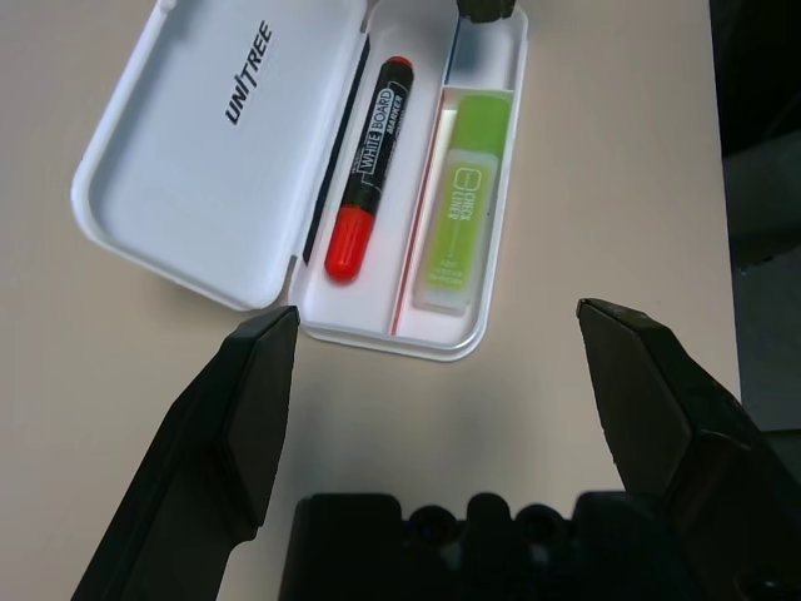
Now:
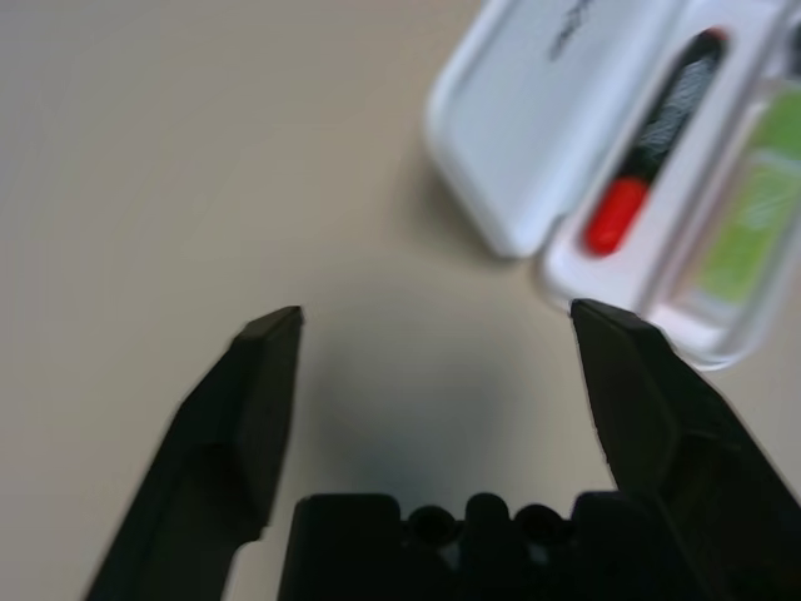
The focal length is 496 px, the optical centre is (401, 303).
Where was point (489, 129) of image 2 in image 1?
[171, 206]
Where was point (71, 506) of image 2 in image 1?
out of view
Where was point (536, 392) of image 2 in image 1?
[318, 427]
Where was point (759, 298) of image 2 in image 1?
[487, 278]
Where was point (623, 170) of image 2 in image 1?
[343, 199]
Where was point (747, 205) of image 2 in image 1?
[454, 201]
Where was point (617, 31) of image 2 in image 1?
[298, 81]
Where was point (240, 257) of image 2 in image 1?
out of view
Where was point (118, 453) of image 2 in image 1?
out of view
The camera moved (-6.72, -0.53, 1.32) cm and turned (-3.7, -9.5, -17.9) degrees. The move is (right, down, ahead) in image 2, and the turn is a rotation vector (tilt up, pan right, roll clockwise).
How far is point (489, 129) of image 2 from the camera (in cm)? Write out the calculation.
Same point in image 1: (171, 206)
Lens distortion: small
Without the rotation = (171, 206) rotated by (3.7, 9.5, 17.9) degrees = (303, 127)
Parallax in x = 303 − 489 = -186 px
Pixels from centre = 303 − 401 = -98 px
Depth = (focal length × move right − pixels from centre × move ahead) / parallax = (496 × (-6.72) − (-98) × 1.32) / (-186) = (-3333.12 − (-129.36)) / (-186) = -3203.76 / (-186) = 17.2 cm
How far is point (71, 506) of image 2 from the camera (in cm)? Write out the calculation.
Same point in image 1: out of view, so can't triangulate
Depth ≈ 20.8 cm
